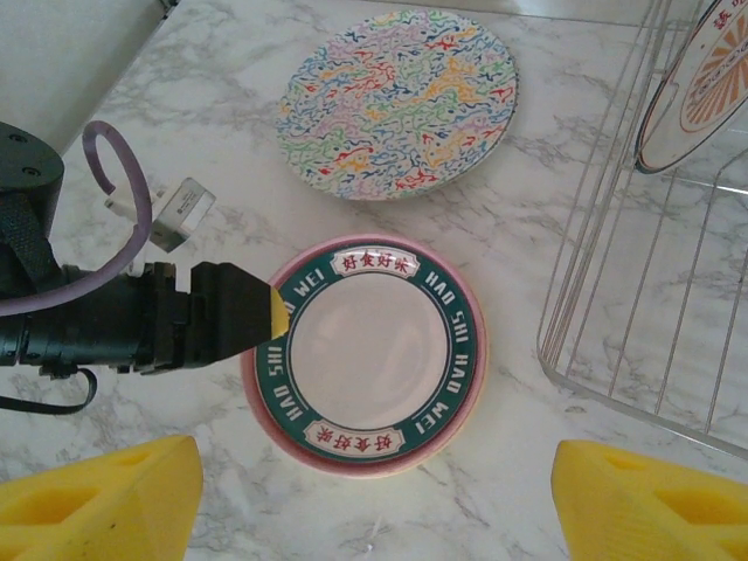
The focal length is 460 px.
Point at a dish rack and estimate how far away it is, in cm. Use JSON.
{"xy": [608, 293], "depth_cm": 36.9}
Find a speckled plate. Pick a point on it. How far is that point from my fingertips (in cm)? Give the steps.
Where the fingertips would meet: pixel (376, 461), depth ≈ 9.3 cm
Speckled plate: pixel (397, 98), depth ≈ 48.5 cm
Ahead = object depth - fingertip depth = 48.5 - 9.3 = 39.2 cm
Right of the fingertips ≈ 2.5 cm
Down from the fingertips ≈ -23.2 cm
Straight-line distance = √(ahead² + right² + down²) = √(39.2² + 2.5² + (-23.2)²) = 45.6 cm
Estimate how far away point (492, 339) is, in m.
0.378
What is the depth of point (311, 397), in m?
0.374
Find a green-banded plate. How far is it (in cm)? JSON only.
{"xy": [368, 352], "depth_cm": 39.7}
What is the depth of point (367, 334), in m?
0.402
